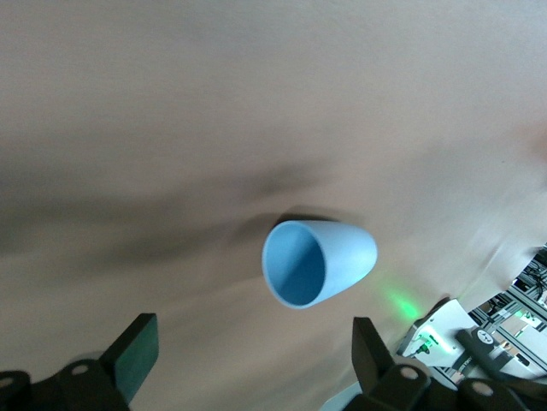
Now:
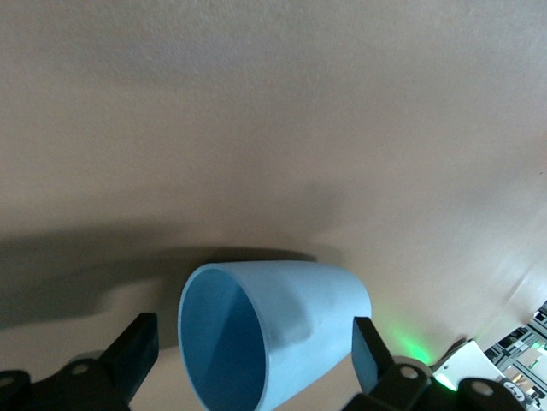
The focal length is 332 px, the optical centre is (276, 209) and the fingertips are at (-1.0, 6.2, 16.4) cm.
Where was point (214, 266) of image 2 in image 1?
[293, 222]
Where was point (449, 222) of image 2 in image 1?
[432, 198]
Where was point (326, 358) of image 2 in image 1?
[350, 277]
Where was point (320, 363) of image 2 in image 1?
[347, 281]
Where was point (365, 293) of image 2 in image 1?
[374, 247]
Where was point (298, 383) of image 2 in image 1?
[336, 289]
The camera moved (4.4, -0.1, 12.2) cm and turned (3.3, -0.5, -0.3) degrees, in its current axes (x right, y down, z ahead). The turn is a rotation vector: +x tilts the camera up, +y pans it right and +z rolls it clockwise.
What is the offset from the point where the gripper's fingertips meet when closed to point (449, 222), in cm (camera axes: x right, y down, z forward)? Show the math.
In image 1: (432, 198)
Lens distortion: small, but there's too little parallax to triangulate reliably
Estimated depth ≈ 34.5 cm
Right of the camera ≈ 18.2 cm
Down from the camera ≈ 1.4 cm
From the fingertips = (right, down, depth) − fingertips = (18.2, 1.4, 34.5) − (-1.0, 6.2, 16.4) = (19.2, -4.8, 18.1) cm
Between the fingers? no
